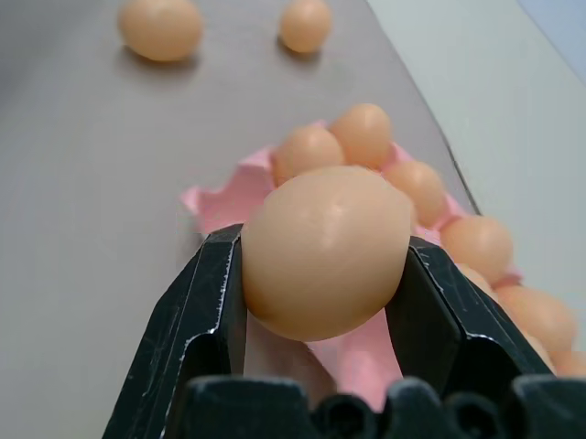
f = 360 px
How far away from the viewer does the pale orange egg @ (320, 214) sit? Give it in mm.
79
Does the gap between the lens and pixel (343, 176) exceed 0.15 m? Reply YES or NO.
NO.
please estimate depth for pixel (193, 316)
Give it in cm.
6.3
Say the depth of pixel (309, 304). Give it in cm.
7.7
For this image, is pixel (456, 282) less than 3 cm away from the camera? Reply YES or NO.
NO.
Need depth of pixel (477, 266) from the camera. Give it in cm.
19.7
